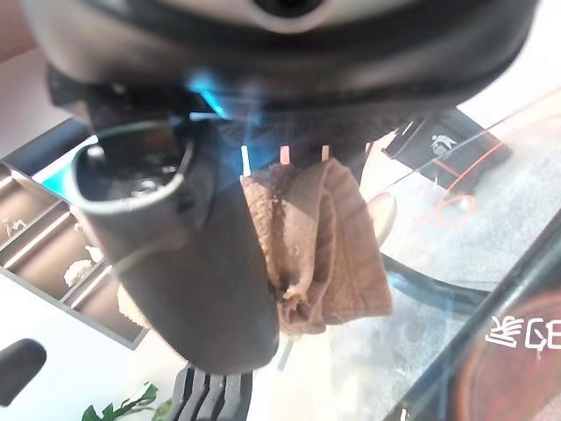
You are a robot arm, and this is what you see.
nearer item, the spot at column 222, row 74 vs the spot at column 521, row 334:
The spot at column 222, row 74.
the spot at column 207, row 126 depth estimate:
0.05 m.
more distant of the spot at column 145, row 286 / the spot at column 344, row 318:
The spot at column 344, row 318.
the spot at column 368, row 254 range from camera:
0.10 m.
